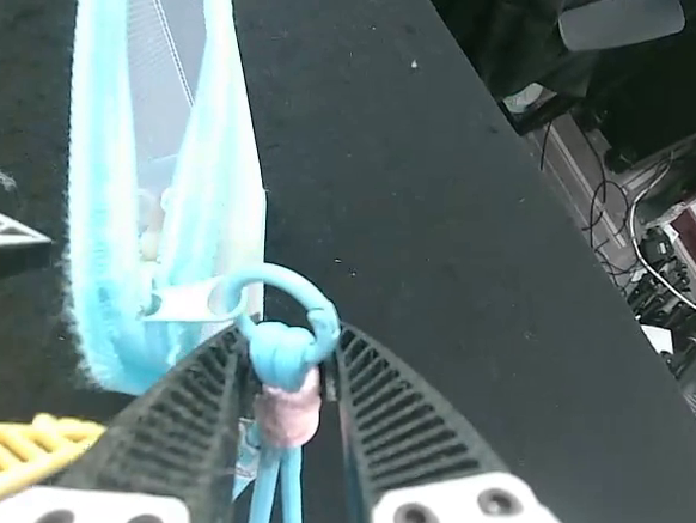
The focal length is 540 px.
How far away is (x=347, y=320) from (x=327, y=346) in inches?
8.95

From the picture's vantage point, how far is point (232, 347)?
12.1 cm

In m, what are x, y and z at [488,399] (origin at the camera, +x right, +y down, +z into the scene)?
(0.095, 0.094, 0.374)

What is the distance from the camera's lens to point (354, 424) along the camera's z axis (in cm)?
9.8

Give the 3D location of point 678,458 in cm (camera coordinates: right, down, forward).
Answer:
(25.4, 15.2, 42.7)

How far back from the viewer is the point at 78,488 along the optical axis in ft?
0.254

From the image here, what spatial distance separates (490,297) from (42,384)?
29.1cm

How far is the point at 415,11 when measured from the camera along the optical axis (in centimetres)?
45.3

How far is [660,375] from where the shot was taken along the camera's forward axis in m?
0.446

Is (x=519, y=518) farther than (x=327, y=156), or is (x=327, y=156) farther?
(x=327, y=156)

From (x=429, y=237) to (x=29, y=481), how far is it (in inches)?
12.71

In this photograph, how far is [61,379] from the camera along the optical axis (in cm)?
27.4

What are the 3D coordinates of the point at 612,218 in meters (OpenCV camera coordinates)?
(0.773, -0.126, 1.612)

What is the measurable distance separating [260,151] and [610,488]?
34.0cm

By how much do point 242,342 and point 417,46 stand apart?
1.250 feet

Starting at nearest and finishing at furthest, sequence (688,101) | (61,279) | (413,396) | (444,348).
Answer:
(413,396)
(61,279)
(444,348)
(688,101)

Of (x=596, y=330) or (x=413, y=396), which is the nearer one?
(x=413, y=396)

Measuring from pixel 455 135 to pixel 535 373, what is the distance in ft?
0.623

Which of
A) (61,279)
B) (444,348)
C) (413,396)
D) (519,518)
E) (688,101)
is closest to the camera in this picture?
(519,518)

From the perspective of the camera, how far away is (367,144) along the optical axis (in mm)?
395

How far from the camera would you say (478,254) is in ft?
1.333

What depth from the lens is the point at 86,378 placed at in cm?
27.9

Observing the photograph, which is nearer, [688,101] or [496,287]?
[496,287]
